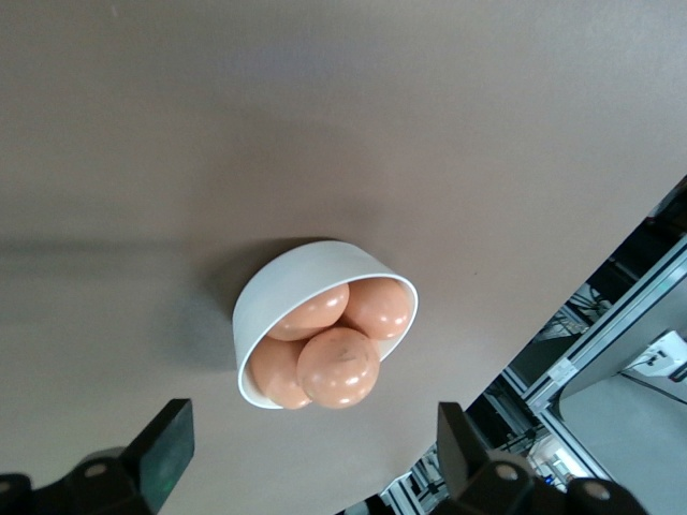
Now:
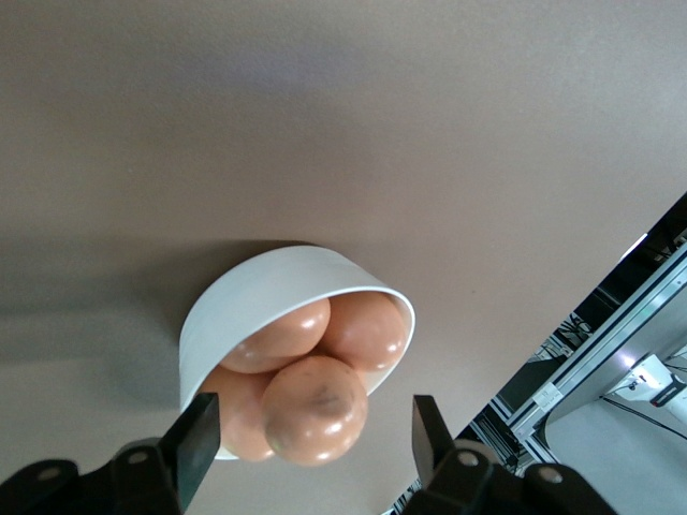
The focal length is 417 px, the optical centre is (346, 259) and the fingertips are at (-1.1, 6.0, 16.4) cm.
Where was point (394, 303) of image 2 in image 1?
[401, 286]
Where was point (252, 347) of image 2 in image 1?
[289, 321]
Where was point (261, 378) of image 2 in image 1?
[297, 344]
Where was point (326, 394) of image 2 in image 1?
[346, 354]
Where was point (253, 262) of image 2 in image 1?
[288, 255]
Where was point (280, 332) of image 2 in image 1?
[310, 309]
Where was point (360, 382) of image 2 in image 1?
[373, 347]
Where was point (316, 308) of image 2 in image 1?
[338, 291]
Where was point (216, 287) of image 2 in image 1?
[260, 275]
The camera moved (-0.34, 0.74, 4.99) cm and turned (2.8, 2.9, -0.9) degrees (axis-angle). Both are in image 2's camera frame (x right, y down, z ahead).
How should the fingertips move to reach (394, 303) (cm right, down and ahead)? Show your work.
Match in image 1: (401, 286)
Lens distortion: small
Corrected for the turn = (401, 286) rotated by (-2.8, -2.9, 0.9) degrees = (379, 307)
Disparity in x = 379 - 394 = -15 px
Pixels from centre = 379 - 346 = 33 px
Depth = (focal length * move right - pixels from centre * move ahead) / disparity = (417 * (-0.34) - 33 * 4.99) / (-15) = (-141.78 - 164.67) / (-15) = -306.45 / (-15) = 20.4 cm
Right of the camera = (x - centre x) * depth / focal length = (394 - 346) * 20.4 / 417 = 2.3 cm
Down from the camera = (y - centre y) * depth / focal length = (303 - 259) * 20.4 / 417 = 2.2 cm
From the fingertips = (right, down, depth) - fingertips = (2.3, 2.2, 20.4) - (-1.1, 6.0, 16.4) = (3.4, -3.8, 4.0) cm
Between the fingers? no
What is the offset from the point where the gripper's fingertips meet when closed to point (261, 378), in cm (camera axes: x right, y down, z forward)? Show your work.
Match in image 1: (297, 344)
Lens distortion: small, but there's too little parallax to triangulate reliably
Estimated depth: about 18.9 cm
Right of the camera = (x - centre x) * depth / focal length = (261 - 346) * 18.9 / 417 = -3.9 cm
Down from the camera = (y - centre y) * depth / focal length = (378 - 259) * 18.9 / 417 = 5.4 cm
From the fingertips = (right, down, depth) - fingertips = (-3.9, 5.4, 18.9) - (-1.1, 6.0, 16.4) = (-2.8, -0.6, 2.5) cm
Between the fingers? no
